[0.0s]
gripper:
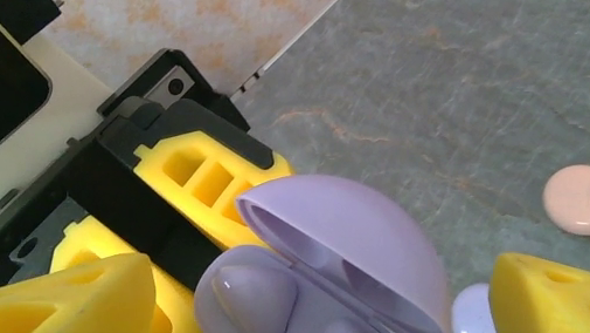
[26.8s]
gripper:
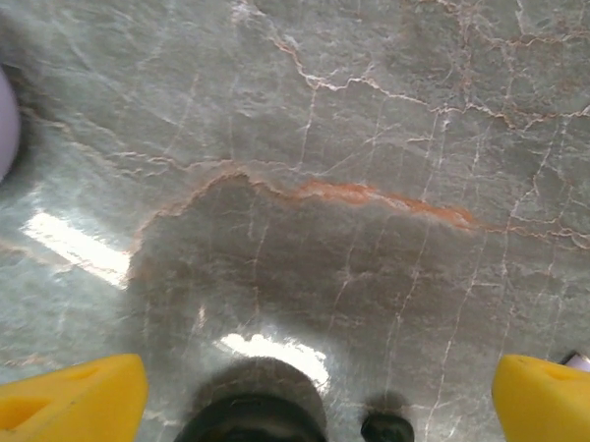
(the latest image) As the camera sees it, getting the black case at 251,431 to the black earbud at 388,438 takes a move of 1.6in right, 0.3in down and 0.4in forward.
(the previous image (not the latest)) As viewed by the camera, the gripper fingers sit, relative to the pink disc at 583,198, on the left.
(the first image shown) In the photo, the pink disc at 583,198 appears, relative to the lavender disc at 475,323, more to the right.
